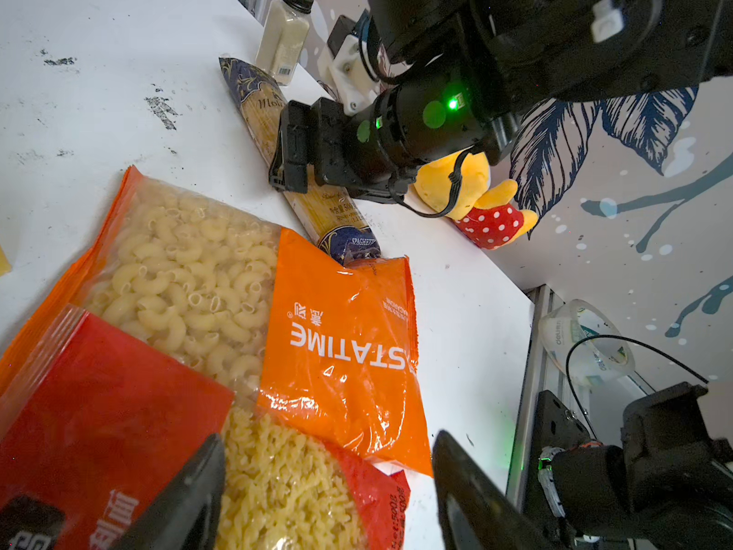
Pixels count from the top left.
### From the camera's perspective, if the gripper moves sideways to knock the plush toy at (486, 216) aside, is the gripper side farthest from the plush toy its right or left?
left

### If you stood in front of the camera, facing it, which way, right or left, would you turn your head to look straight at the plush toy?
left

